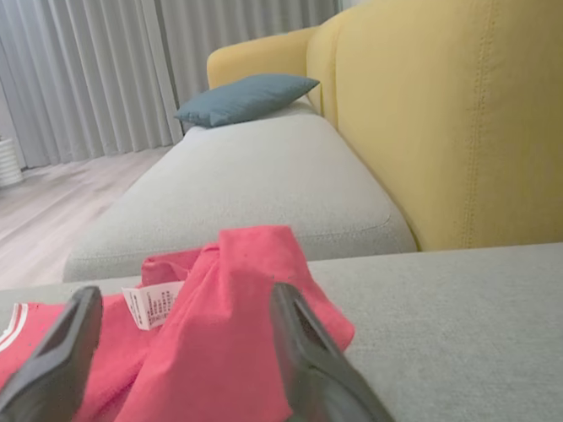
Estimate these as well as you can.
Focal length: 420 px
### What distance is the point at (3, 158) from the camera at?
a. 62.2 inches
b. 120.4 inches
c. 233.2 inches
b

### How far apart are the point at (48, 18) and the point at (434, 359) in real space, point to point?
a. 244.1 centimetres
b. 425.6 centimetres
b

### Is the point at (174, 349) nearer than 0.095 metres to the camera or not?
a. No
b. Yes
a

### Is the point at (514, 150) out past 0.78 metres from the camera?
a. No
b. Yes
a

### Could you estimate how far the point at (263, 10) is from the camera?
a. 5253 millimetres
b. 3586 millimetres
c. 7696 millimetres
b

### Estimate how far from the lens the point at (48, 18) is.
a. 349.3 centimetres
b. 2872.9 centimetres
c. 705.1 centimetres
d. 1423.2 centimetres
a

